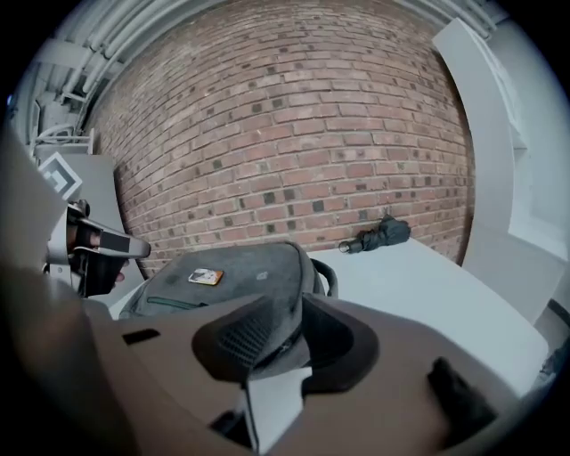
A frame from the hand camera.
**Compare the folded black umbrella seen at <378, 237> with the spot at <390, 273>: which one is closer to the camera?**
the spot at <390, 273>

**Would the spot at <357, 253> be farther from the viewpoint than the spot at <308, 243>?**
no

**Give the depth of the spot at <305, 183> relative to the camera. [centimeters]**
about 47.6cm

**I'd like the distance from the camera to the spot at <227, 200>. [centimeters]**
about 51.2cm

**need distance the folded black umbrella seen at <378, 237> to the spot at <308, 243>
[centimeters]**
about 26.7cm

